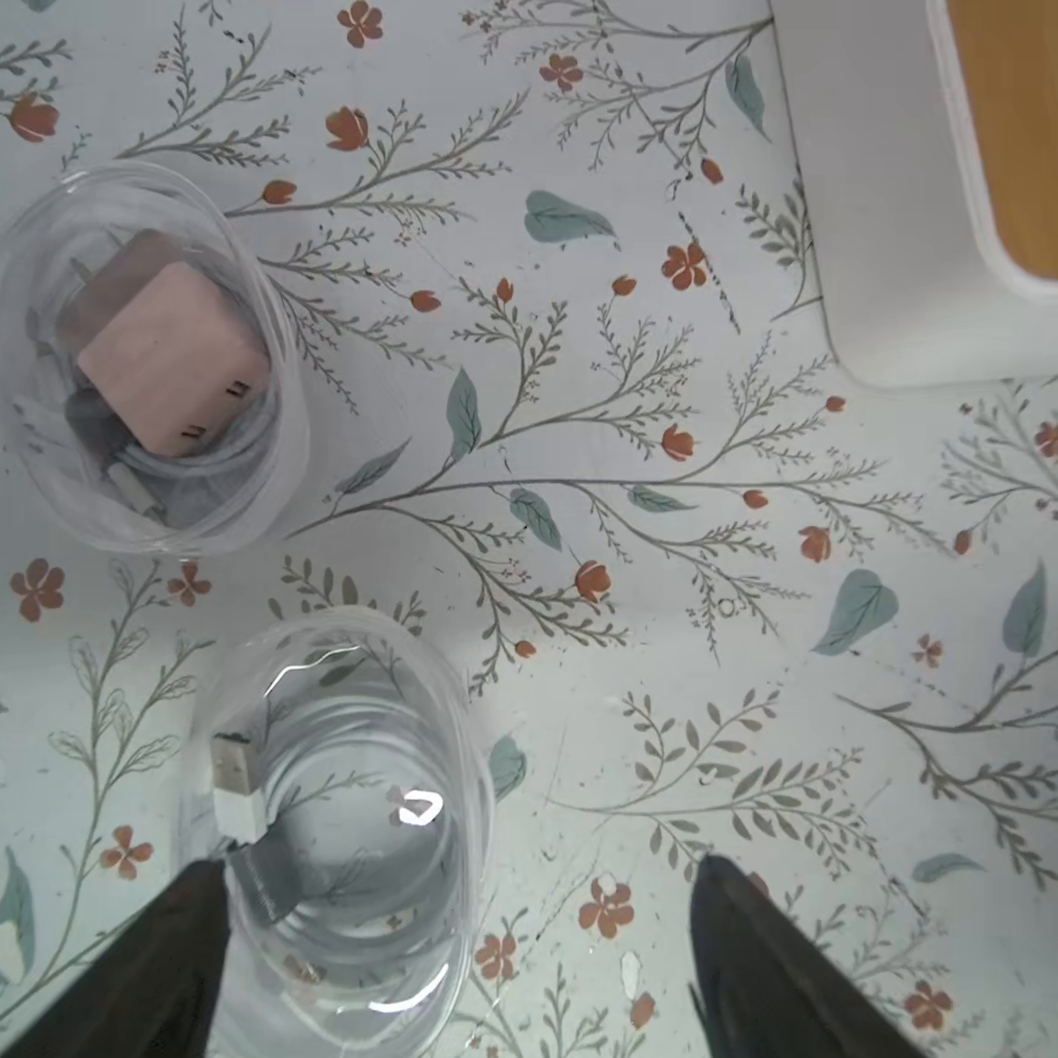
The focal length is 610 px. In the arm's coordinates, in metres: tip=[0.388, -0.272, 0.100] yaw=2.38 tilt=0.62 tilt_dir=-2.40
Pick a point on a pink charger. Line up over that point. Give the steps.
Pink charger: at (171, 366)
Where the gripper would land: (462, 771)
Gap right in the image ≈ -0.079 m
Gap up in the image ≈ 0.104 m
Image right, in the arm's axes = (cos(yaw), sin(yaw)) = (cos(2.38), sin(2.38)) = (-0.724, 0.690)
Image up, in the arm's axes = (-sin(yaw), cos(yaw)) = (-0.690, -0.724)
Move = gap right × image right + gap up × image up = -0.079 × (-0.724, 0.690) + 0.104 × (-0.690, -0.724) = (-0.015, -0.130) m
Goal = tip + move = (0.388, -0.272) + (-0.015, -0.130) = (0.373, -0.402) m
Length of the move = √((-0.015)² + (-0.130)²) = 0.131 m
Lined up before moving (within 0.02 m)? 0.131 ≥ 0.02, so no
